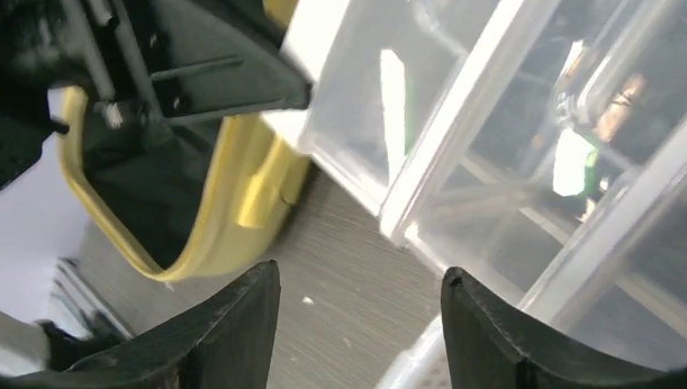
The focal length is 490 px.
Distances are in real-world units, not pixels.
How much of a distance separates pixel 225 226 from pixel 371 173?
0.800ft

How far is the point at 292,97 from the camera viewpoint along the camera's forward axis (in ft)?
0.731

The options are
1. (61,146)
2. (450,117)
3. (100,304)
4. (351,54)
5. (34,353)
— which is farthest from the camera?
(100,304)

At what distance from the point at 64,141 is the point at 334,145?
1.949ft

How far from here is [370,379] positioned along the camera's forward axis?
1.377 ft

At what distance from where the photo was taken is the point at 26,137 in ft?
0.997

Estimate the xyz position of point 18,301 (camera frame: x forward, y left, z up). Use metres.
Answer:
(0.939, 0.615, -0.205)

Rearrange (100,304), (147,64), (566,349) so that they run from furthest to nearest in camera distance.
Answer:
(100,304) > (147,64) > (566,349)

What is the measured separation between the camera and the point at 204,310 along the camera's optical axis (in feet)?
0.341

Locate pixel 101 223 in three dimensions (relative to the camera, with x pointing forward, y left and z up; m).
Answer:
(0.560, 0.272, -0.033)

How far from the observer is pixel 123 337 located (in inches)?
29.53

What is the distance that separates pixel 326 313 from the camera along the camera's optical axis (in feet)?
1.533

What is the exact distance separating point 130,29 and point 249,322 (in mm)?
177

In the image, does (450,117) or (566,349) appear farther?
(450,117)

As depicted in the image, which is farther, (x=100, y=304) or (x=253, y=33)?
(x=100, y=304)

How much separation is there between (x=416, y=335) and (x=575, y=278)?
248mm

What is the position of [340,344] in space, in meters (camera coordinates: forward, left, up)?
(0.450, 0.002, -0.141)

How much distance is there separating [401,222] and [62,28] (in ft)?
0.659

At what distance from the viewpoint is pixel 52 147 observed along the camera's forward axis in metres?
0.908

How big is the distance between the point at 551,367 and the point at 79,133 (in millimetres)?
751

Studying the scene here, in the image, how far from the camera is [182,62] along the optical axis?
238 mm

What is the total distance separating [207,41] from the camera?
0.228 meters

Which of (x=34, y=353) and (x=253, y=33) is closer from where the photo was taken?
(x=253, y=33)
